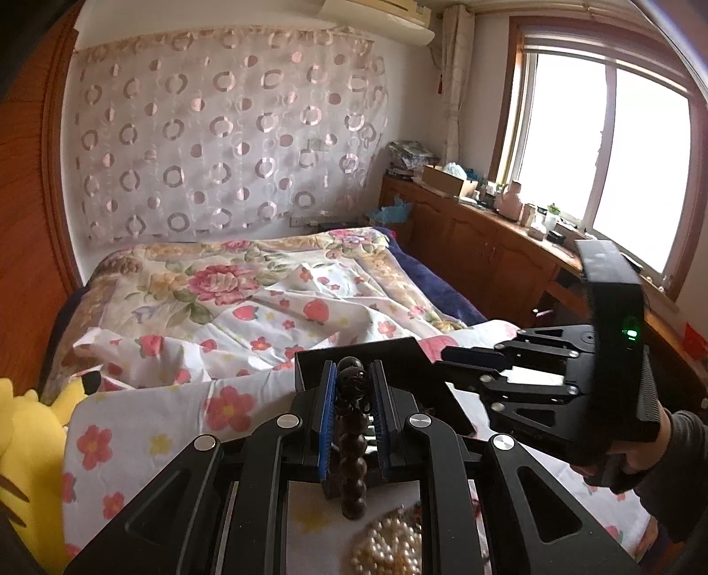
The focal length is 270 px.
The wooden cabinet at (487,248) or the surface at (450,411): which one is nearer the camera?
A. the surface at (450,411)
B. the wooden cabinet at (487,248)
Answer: A
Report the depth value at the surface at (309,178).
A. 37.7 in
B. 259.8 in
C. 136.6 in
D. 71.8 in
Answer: D
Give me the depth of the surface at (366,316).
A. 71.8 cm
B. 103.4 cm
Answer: A
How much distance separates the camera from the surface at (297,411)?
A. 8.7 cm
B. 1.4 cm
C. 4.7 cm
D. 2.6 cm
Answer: A
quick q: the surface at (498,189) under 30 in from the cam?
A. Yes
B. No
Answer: B
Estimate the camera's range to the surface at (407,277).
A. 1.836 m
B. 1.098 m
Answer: B
